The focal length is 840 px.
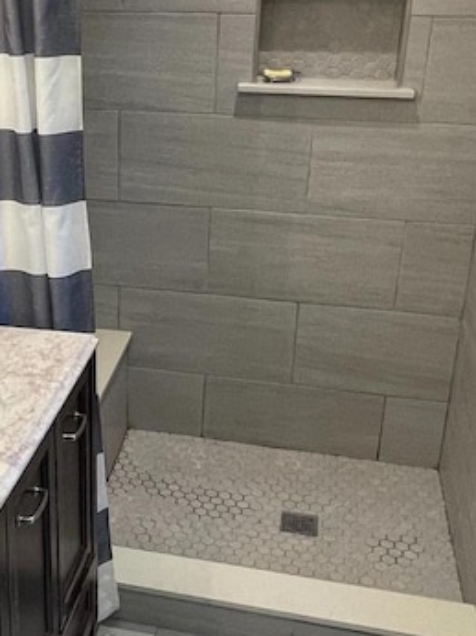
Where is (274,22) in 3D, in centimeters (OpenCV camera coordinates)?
(11, -96, 278)

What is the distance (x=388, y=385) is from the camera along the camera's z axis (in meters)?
3.04

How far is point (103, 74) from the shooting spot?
2.74 metres

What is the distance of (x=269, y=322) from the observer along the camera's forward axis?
3.01 m

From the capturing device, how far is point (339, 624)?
2304 millimetres

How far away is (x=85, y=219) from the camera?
1.94m

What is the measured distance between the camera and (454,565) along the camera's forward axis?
2.66m

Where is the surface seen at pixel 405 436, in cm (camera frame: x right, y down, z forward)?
(57, 41, 311)

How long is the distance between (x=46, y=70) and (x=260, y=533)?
1578 millimetres

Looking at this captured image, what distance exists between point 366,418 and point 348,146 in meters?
0.96

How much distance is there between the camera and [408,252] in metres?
2.88

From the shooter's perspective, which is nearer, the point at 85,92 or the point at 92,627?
the point at 92,627

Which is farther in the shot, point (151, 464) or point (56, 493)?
point (151, 464)

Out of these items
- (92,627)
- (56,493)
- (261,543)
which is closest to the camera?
(56,493)

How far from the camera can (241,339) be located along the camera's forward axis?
3038mm

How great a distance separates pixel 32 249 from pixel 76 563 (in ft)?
2.49

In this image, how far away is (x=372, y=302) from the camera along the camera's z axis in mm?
2947

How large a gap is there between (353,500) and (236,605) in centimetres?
72

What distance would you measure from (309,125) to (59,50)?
115 centimetres

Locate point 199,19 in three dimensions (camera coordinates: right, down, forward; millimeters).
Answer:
(-127, -949, 2659)

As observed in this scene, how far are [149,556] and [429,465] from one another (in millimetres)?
1148

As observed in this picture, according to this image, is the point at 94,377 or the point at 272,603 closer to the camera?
the point at 94,377

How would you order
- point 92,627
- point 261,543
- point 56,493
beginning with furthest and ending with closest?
point 261,543
point 92,627
point 56,493
